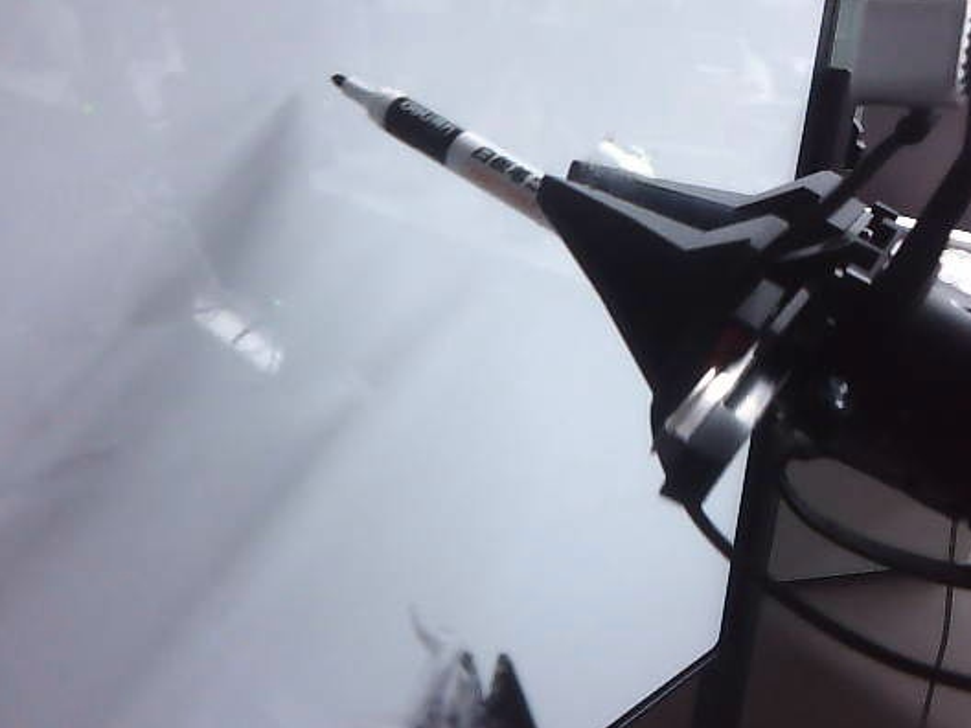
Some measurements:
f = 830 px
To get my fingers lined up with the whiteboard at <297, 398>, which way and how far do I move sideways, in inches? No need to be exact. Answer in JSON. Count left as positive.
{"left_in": 4}
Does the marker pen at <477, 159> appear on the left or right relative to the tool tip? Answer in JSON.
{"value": "left"}
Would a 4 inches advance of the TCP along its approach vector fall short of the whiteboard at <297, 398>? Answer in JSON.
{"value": true}
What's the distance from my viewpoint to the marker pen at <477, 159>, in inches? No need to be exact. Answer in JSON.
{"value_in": 11}
